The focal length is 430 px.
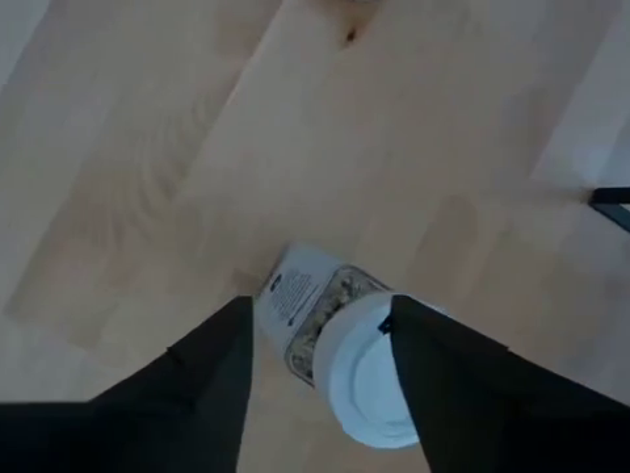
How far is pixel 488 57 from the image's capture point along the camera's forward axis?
0.244 m

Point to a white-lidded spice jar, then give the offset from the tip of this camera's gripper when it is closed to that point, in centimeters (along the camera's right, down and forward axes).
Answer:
(348, 354), offset (0.6, 1.2, 0.3)

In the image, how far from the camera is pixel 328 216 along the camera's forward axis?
0.225 metres

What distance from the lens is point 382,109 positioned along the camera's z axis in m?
0.228

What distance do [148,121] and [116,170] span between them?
0.028 m

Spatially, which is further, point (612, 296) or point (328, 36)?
point (612, 296)

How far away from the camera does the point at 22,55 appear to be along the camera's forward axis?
0.579ft

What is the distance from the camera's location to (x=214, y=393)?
64 millimetres

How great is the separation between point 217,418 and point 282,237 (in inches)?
6.11

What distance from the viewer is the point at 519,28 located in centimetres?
24.8

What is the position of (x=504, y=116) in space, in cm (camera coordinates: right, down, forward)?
(10.7, -6.8, 25.0)

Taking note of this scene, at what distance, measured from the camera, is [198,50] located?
198 mm

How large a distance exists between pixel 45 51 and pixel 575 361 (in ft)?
1.131

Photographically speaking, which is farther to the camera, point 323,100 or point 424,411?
point 323,100

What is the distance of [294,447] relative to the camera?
23.2 centimetres

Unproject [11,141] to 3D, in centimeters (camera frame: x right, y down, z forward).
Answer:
(-13.5, -4.2, 17.8)

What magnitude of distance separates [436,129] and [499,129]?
0.040m

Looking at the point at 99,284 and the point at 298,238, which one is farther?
the point at 298,238
